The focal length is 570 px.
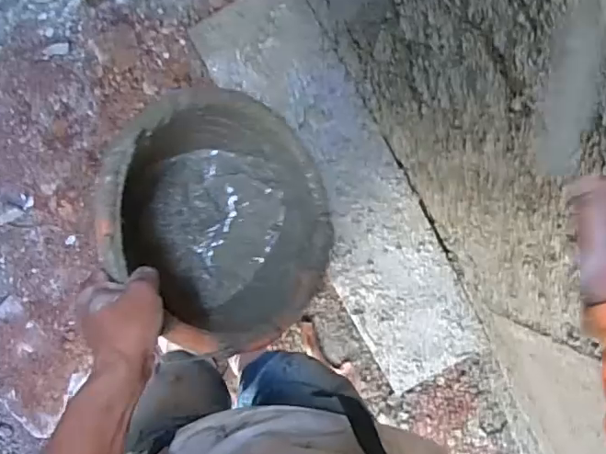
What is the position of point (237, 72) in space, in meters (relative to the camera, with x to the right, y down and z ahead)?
(-0.144, -0.329, 1.164)

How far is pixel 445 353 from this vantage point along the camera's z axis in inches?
49.03

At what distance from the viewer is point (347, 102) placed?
1176 millimetres

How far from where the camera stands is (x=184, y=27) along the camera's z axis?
1.16 metres

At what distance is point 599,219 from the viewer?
345mm

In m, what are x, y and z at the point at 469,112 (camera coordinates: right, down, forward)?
(0.233, -0.170, 0.778)

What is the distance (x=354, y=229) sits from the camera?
1.22 meters

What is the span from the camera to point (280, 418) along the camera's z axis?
535 millimetres

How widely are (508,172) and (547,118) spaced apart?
0.17 metres

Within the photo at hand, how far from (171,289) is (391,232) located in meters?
0.71

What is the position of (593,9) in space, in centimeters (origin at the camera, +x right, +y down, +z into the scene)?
(25.5, -21.1, 44.4)

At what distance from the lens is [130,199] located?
0.60 meters

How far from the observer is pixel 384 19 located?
0.87m

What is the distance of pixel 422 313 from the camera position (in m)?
1.24
